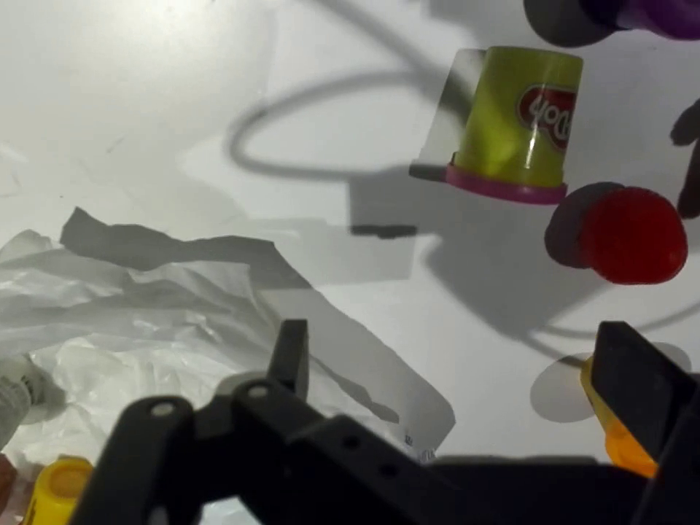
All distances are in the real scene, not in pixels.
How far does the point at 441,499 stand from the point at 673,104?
0.781 feet

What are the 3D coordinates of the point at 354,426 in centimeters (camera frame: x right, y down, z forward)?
(0.1, 3.0, 9.6)

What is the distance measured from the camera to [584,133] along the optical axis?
0.248 meters

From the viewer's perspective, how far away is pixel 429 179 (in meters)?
0.257

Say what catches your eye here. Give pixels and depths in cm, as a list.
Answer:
- pink-lidded tub (512, 125): 20.6 cm

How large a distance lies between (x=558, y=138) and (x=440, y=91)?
0.057m

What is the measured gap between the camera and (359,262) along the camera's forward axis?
27.8 cm

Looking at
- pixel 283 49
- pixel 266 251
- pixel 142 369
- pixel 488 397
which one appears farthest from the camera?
pixel 488 397

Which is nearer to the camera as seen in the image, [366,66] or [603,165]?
[366,66]

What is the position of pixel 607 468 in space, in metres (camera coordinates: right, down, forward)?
(0.046, 0.037, 0.095)

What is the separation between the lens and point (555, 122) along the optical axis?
8.07 inches

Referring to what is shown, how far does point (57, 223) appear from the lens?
10.38 inches

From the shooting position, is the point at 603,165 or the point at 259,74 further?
the point at 603,165

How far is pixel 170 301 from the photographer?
0.220m

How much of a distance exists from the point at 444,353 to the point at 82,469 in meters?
0.228

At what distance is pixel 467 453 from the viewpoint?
0.347m

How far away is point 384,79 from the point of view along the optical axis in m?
0.234

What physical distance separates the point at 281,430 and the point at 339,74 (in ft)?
0.575
